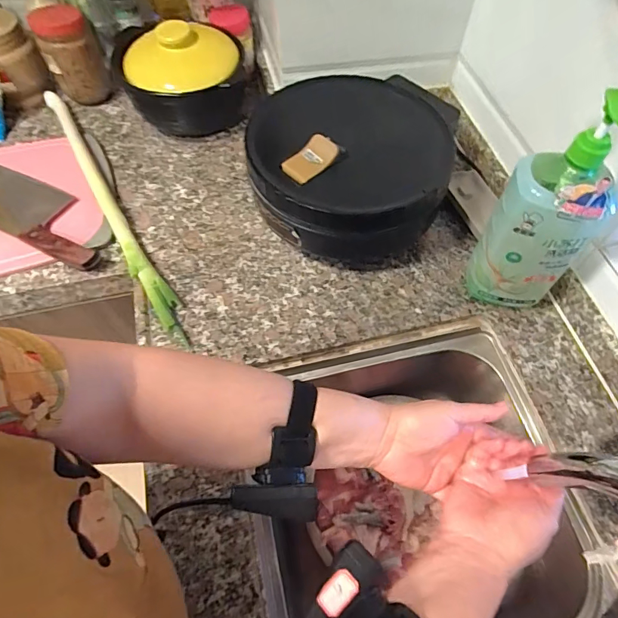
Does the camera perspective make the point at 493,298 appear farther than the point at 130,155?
No

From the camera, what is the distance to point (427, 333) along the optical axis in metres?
0.59

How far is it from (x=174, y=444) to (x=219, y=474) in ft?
0.63

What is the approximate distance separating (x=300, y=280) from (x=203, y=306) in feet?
0.47

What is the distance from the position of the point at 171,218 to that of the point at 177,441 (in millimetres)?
470

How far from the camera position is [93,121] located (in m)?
0.82

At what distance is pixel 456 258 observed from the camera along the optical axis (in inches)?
25.15

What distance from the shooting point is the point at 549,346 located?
1.824 ft

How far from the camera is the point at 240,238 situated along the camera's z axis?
66.3 cm

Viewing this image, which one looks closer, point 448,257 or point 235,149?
point 448,257

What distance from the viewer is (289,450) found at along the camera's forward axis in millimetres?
325

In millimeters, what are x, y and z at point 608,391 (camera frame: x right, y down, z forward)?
(398, 110, 520)

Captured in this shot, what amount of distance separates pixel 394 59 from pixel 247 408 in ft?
2.31

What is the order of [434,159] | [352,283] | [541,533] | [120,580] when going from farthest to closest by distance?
1. [352,283]
2. [434,159]
3. [541,533]
4. [120,580]

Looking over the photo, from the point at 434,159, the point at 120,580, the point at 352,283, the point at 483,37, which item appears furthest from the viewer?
the point at 483,37

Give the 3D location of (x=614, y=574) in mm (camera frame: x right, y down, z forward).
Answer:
(343, 298, 431)

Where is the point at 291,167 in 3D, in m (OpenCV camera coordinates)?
(-0.021, -0.185, 0.561)

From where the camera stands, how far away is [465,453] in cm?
38.6

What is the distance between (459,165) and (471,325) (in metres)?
0.34

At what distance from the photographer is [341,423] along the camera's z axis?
1.120ft

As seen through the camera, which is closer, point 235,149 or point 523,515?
point 523,515

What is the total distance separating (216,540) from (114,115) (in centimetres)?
75.9

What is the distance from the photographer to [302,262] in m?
0.64
